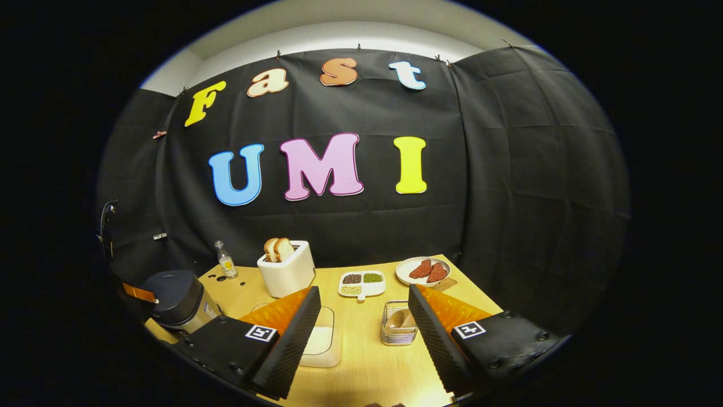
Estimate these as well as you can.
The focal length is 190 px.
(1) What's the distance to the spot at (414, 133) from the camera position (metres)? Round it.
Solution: 0.83 metres.
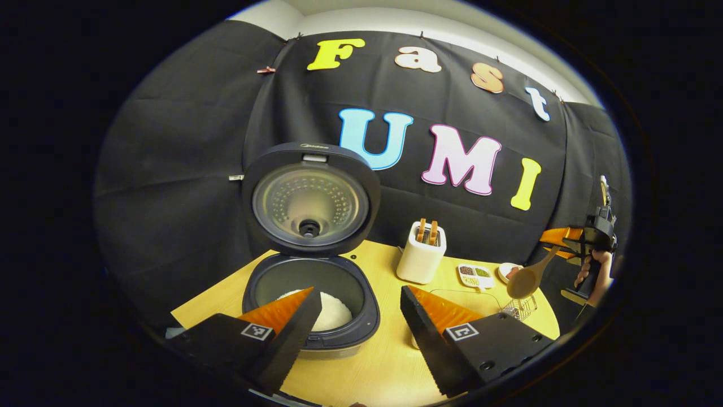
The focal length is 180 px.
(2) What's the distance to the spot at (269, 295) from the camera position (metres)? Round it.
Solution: 0.28 metres.
